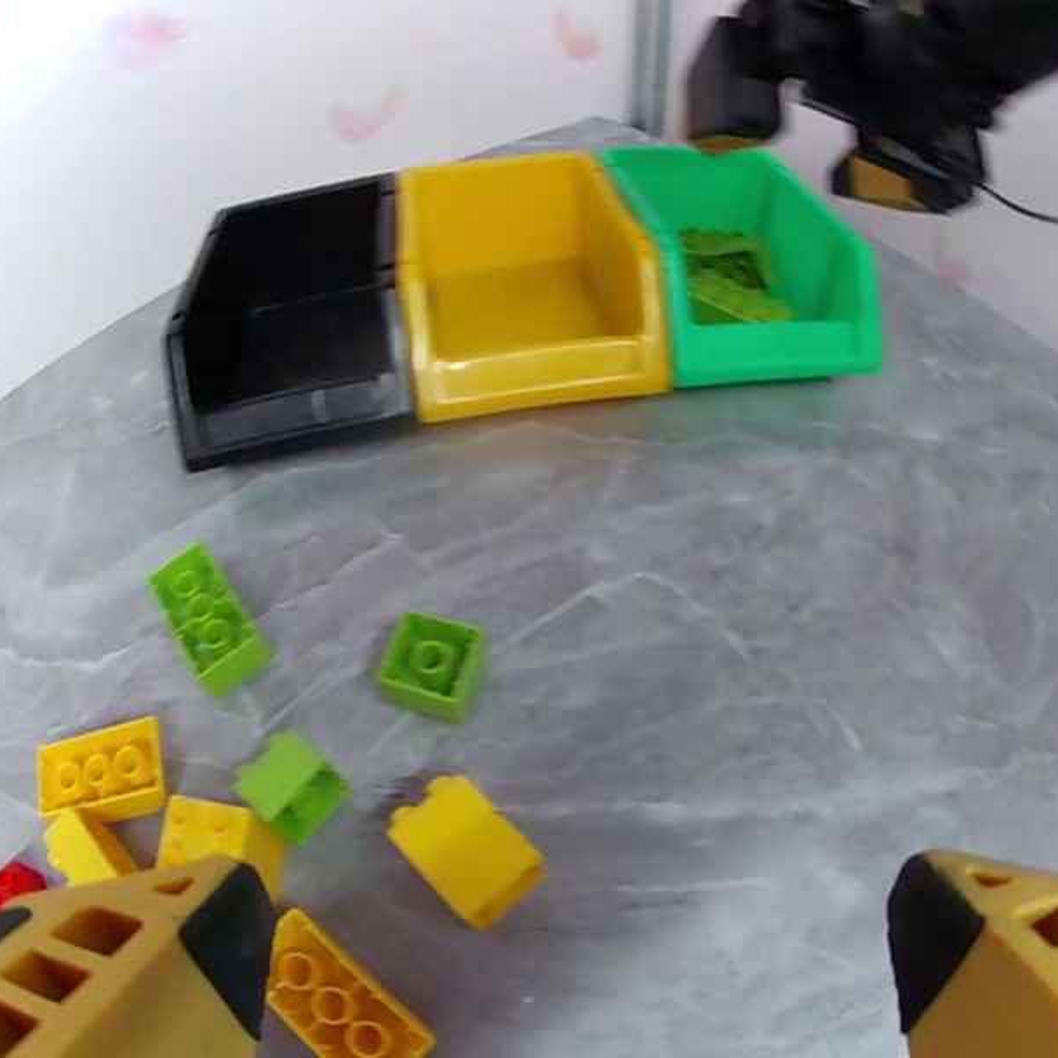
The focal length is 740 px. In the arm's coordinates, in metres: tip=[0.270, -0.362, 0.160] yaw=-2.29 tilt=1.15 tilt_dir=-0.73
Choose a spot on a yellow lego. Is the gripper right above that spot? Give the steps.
Yellow lego: pixel (465, 850)
Going straight down, the gripper lands at: (581, 978)
Error right in the picture ≈ -0.036 m
Error up in the picture ≈ 0.039 m
Picture right, in the arm's axes = (cos(yaw), sin(yaw)) = (cos(-2.29), sin(-2.29)) = (-0.659, -0.752)
Picture up, in the arm's axes = (-sin(yaw), cos(yaw)) = (0.752, -0.659)
Move = error right · picture right + error up · picture up = -0.036 · (-0.659, -0.752) + 0.039 · (0.752, -0.659) = (0.053, 0.001) m
Goal = tip + move = (0.270, -0.362) + (0.053, 0.001) = (0.323, -0.361) m
Length of the move = √(0.053² + 0.001²) = 0.053 m
Lined up (within 0.02 m)? 0.053 ≥ 0.02, so no
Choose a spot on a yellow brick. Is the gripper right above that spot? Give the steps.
Yellow brick: pixel (200, 829)
Going straight down, the gripper lands at: (581, 978)
Error right in the picture ≈ -0.125 m
Error up in the picture ≈ 0.034 m
Picture right, in the arm's axes = (cos(yaw), sin(yaw)) = (cos(-2.29), sin(-2.29)) = (-0.659, -0.752)
Picture up, in the arm's axes = (-sin(yaw), cos(yaw)) = (0.752, -0.659)
Move = error right · picture right + error up · picture up = -0.125 · (-0.659, -0.752) + 0.034 · (0.752, -0.659) = (0.108, 0.072) m
Goal = tip + move = (0.270, -0.362) + (0.108, 0.072) = (0.378, -0.290) m
Length of the move = √(0.108² + 0.072²) = 0.130 m
Lined up (within 0.02 m)? 0.130 ≥ 0.02, so no
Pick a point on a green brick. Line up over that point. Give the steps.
Green brick: pixel (214, 630)
Going straight down, the gripper lands at: (581, 978)
Error right in the picture ≈ -0.150 m
Error up in the picture ≈ 0.123 m
Picture right, in the arm's axes = (cos(yaw), sin(yaw)) = (cos(-2.29), sin(-2.29)) = (-0.659, -0.752)
Picture up, in the arm's axes = (-sin(yaw), cos(yaw)) = (0.752, -0.659)
Move = error right · picture right + error up · picture up = -0.150 · (-0.659, -0.752) + 0.123 · (0.752, -0.659) = (0.191, 0.032) m
Goal = tip + move = (0.270, -0.362) + (0.191, 0.032) = (0.461, -0.330) m
Length of the move = √(0.191² + 0.032²) = 0.194 m
Lined up already (within 0.02 m)? 0.194 ≥ 0.02, so no
